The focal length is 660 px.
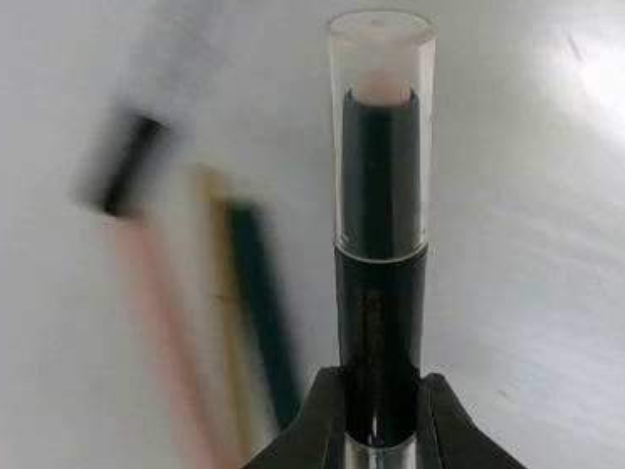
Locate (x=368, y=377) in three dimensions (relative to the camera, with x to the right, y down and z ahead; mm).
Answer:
(11, 27, 125)

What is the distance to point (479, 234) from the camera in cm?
20.1

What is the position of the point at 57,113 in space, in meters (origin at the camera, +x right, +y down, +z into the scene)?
(-0.080, -0.038, 0.225)

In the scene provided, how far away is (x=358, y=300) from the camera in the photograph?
11.7 centimetres

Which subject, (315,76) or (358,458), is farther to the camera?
(315,76)

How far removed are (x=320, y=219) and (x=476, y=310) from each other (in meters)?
0.058

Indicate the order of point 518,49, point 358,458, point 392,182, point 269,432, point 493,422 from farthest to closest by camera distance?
point 269,432, point 493,422, point 518,49, point 358,458, point 392,182

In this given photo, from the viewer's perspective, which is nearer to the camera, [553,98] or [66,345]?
[553,98]

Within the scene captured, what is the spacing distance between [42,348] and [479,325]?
0.525 feet

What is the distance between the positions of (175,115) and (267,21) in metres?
0.041

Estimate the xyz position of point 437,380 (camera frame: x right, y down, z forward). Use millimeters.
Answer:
(25, 30, 131)

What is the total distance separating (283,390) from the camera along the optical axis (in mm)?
233

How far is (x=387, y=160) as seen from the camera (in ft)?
0.333

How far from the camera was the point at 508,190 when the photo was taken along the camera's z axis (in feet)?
0.640

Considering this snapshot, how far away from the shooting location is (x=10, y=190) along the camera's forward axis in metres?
0.238

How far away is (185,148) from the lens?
0.217 m

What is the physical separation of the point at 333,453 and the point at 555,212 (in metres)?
0.126

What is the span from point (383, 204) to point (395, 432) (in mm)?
52

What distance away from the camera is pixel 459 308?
209 mm

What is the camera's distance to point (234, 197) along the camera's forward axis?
0.218 metres

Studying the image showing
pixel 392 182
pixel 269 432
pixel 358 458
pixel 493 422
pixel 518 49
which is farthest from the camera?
pixel 269 432

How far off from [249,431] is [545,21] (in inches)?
6.65

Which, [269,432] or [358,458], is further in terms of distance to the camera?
[269,432]
